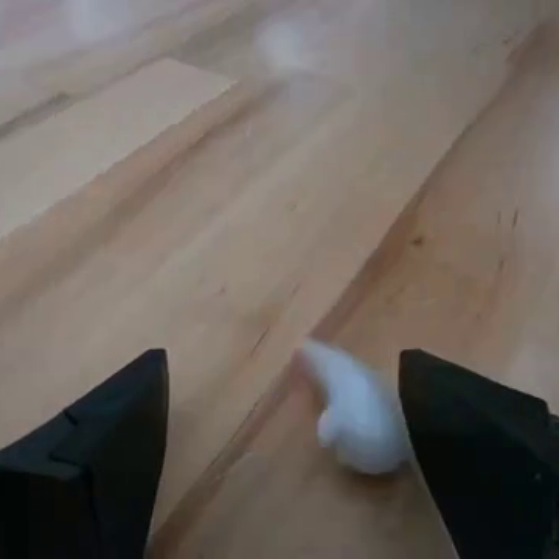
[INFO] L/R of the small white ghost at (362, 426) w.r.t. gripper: Right.
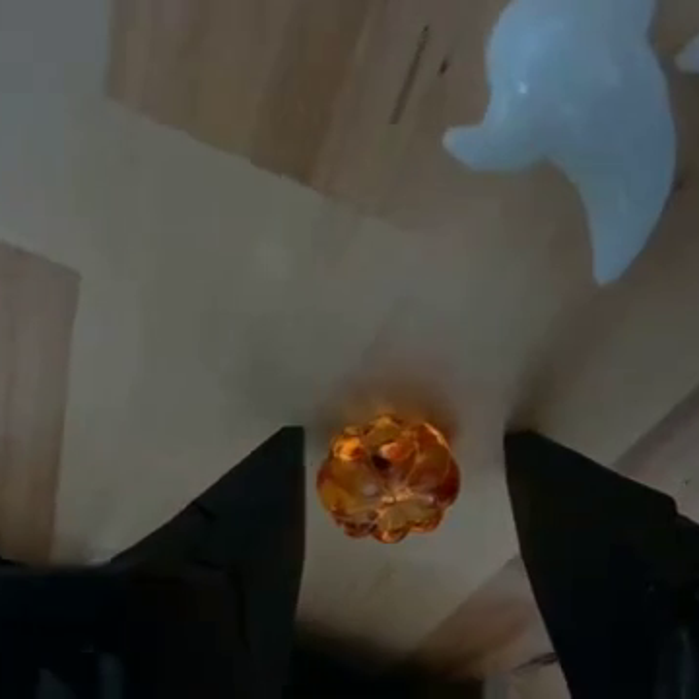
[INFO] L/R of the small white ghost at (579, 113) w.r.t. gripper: Right.
